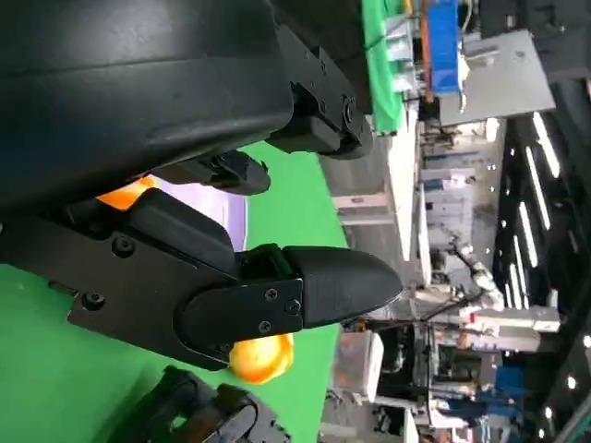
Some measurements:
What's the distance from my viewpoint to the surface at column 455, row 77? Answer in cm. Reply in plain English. The surface at column 455, row 77 is at a depth of 103.0 centimeters.
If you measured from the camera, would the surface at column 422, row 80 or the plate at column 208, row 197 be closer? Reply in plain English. Between the surface at column 422, row 80 and the plate at column 208, row 197, the one closer to the camera is the plate at column 208, row 197.
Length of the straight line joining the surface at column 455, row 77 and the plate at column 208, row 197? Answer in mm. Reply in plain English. The Euclidean distance from the surface at column 455, row 77 to the plate at column 208, row 197 measures 947 millimeters.
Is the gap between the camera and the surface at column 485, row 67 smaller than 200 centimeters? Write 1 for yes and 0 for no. 1
